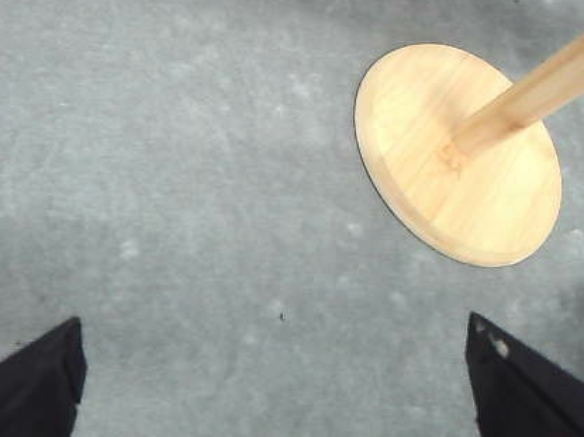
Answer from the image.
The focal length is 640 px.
[request] Is pixel [4, 278] nearer to the point the photo was taken from than pixel [208, 124]? Answer yes or no.
[reply] Yes
[request] Give the depth of pixel [446, 0] relative to the camera. Roughly is fine.
[reply] Roughly 47 cm from the viewpoint.
[request] Camera-to-pixel [559, 326] range? Roughly is fine.
[reply] 40 cm, roughly.
